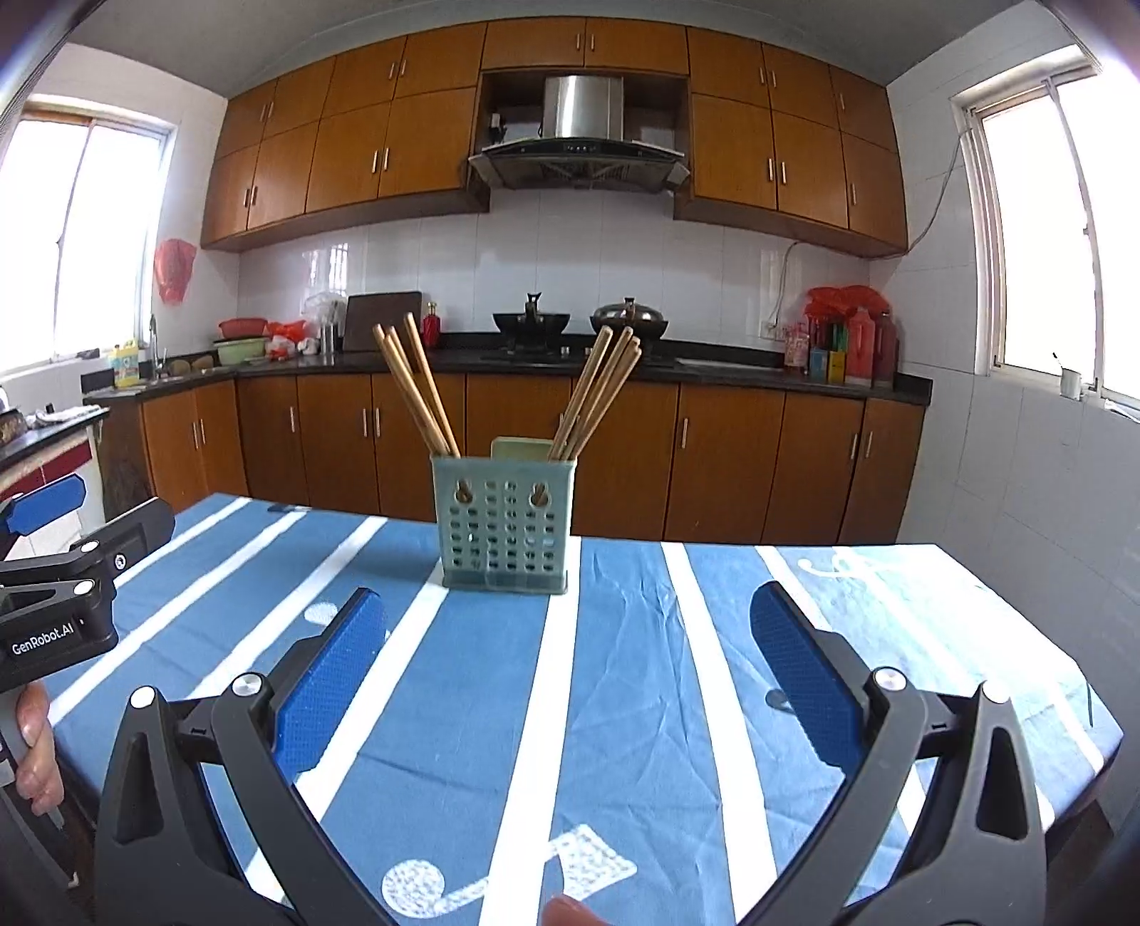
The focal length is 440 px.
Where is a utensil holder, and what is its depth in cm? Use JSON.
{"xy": [504, 506], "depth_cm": 40.6}
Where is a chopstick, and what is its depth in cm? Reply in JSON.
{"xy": [556, 445], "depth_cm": 38.8}
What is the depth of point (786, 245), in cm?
185.0
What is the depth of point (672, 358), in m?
1.953
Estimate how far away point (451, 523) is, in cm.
41.5
